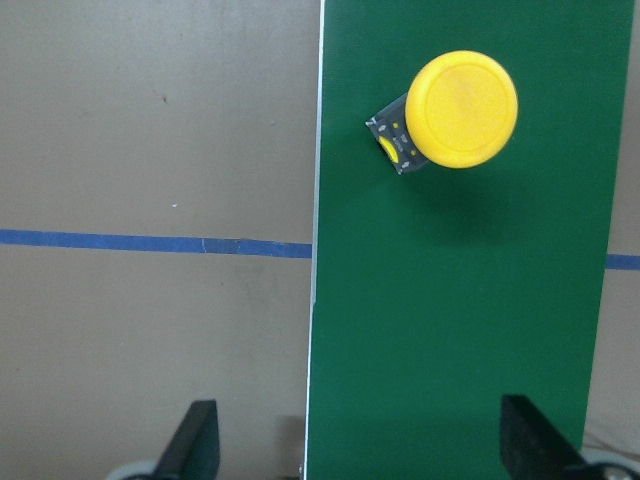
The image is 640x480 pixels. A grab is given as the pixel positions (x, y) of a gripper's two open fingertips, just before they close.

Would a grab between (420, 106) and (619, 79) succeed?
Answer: No

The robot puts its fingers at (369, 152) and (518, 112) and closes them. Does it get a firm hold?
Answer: Yes

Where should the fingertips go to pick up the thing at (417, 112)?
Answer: [[412, 45], [467, 190]]

